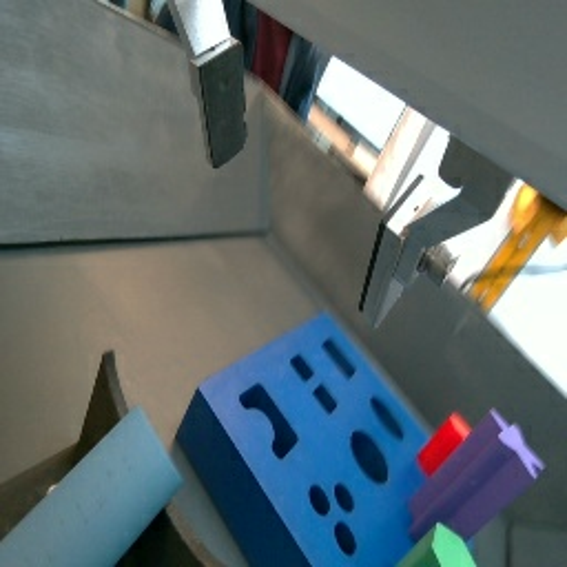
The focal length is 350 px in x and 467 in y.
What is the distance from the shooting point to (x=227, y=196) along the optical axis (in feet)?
1.800

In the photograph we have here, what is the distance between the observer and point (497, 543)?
1.420 feet

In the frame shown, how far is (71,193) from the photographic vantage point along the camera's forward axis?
35.3 centimetres

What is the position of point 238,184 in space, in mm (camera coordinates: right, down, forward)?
(-65, -122, 573)

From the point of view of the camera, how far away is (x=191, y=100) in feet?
1.644

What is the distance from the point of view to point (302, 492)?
256 millimetres

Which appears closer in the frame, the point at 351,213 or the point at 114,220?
the point at 114,220

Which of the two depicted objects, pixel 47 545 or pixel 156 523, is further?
pixel 156 523

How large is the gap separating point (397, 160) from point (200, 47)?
885 mm

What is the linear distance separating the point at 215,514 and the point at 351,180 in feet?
1.448

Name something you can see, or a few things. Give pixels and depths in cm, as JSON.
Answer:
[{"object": "board", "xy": [231, 455], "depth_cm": 25.3}, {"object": "fixture", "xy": [105, 390], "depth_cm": 21.0}]

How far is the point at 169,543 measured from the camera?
7.40 inches

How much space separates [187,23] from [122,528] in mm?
169

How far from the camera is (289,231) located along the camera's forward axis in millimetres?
622

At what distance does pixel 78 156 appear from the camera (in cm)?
36.1

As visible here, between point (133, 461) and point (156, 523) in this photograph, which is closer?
point (133, 461)

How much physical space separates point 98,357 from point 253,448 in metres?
0.147

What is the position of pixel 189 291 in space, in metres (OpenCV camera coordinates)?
(-0.105, 0.007, 0.414)
